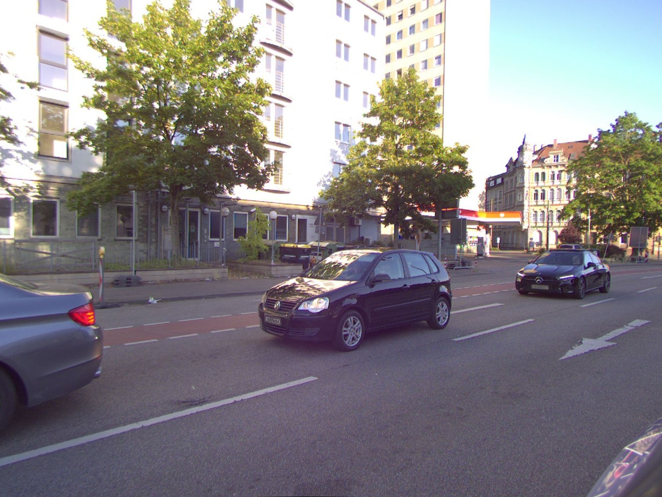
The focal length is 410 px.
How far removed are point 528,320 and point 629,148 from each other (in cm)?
5178

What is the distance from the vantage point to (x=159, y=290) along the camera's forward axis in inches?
487

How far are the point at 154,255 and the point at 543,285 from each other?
14.6m

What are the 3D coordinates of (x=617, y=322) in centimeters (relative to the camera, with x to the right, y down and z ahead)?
(558, 138, 836)

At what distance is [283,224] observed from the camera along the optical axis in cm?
2649

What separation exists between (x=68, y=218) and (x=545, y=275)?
59.8 ft

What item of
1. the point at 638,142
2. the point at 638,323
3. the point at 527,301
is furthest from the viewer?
the point at 638,142

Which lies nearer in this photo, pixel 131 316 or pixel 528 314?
pixel 131 316

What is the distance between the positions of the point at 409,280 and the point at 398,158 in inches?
631

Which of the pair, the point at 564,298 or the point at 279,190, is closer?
the point at 564,298

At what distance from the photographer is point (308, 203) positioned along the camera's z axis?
2676 centimetres

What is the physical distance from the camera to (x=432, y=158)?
74.9 ft

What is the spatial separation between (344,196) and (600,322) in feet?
54.4

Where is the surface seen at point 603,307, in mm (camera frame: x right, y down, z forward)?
(6562, 1356, 10338)

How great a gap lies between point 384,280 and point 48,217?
1613cm

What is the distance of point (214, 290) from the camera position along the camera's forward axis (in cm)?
1269

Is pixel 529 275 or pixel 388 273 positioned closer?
pixel 388 273

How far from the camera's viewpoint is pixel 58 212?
16692 millimetres

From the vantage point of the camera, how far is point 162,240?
57.5ft

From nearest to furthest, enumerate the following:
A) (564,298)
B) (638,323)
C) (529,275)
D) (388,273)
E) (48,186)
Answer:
(388,273), (638,323), (564,298), (529,275), (48,186)

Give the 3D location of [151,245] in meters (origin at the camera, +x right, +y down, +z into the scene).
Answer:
(-8.73, -0.14, 19.50)

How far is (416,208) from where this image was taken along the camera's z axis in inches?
1048

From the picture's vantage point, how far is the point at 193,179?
13.9 meters
